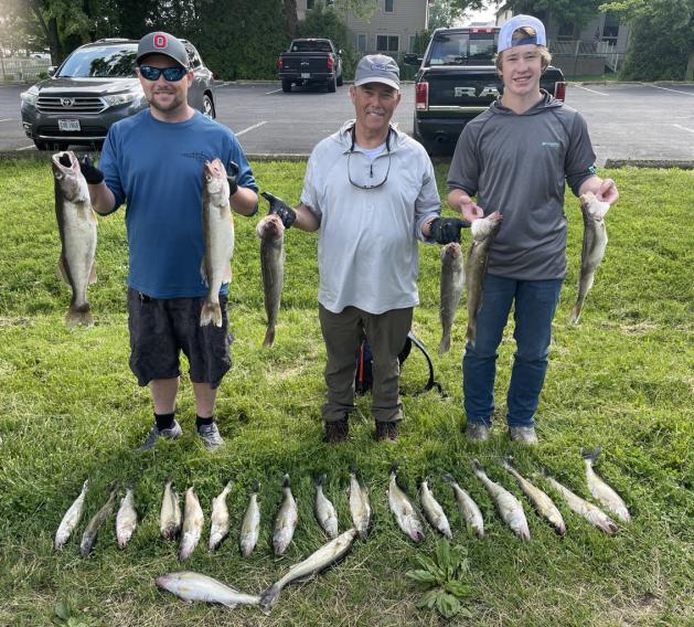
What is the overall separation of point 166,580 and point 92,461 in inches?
49.1

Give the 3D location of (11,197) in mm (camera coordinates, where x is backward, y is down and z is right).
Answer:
(-8438, -1703, -4907)

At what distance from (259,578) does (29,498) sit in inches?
64.1

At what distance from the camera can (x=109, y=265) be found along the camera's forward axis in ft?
22.9

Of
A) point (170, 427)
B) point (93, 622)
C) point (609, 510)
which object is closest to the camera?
point (93, 622)

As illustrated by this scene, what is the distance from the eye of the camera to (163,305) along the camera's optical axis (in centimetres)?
352

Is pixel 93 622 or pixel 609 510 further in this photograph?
pixel 609 510

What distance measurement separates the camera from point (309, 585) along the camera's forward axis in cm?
312

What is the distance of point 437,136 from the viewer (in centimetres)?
957

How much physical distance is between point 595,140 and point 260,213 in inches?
326

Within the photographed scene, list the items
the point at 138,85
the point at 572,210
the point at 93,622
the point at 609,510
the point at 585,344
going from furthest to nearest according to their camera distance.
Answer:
the point at 138,85 → the point at 572,210 → the point at 585,344 → the point at 609,510 → the point at 93,622

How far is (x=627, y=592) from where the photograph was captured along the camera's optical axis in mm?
3047

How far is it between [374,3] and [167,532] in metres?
38.4

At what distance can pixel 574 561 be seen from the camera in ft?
10.5

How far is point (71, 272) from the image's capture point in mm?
3074

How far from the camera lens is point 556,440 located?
4145 mm

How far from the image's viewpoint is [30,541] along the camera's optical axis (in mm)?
3350

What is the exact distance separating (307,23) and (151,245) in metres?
34.3

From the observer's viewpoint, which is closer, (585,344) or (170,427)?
(170,427)

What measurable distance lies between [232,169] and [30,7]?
96.1 ft

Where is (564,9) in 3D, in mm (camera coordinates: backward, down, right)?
(-37250, -19633, 14039)

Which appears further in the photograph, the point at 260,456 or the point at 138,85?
the point at 138,85

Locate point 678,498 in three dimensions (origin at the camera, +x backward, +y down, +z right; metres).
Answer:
(-3.60, 1.15, 2.07)
